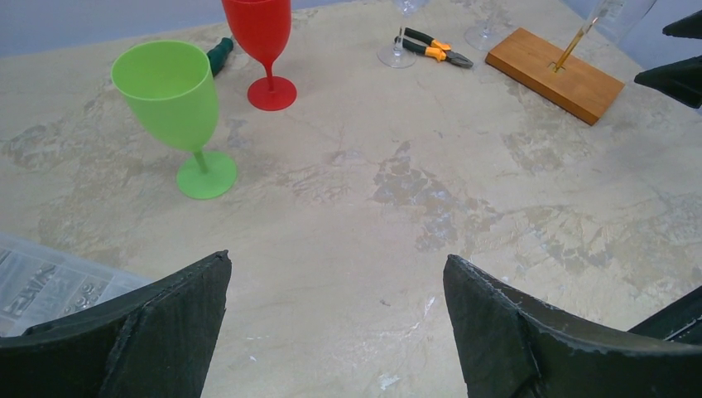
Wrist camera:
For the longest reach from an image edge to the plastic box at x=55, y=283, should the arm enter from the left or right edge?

right

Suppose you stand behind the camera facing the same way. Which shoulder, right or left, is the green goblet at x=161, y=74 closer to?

left

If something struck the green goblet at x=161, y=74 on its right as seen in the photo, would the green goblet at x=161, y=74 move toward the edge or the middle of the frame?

the edge

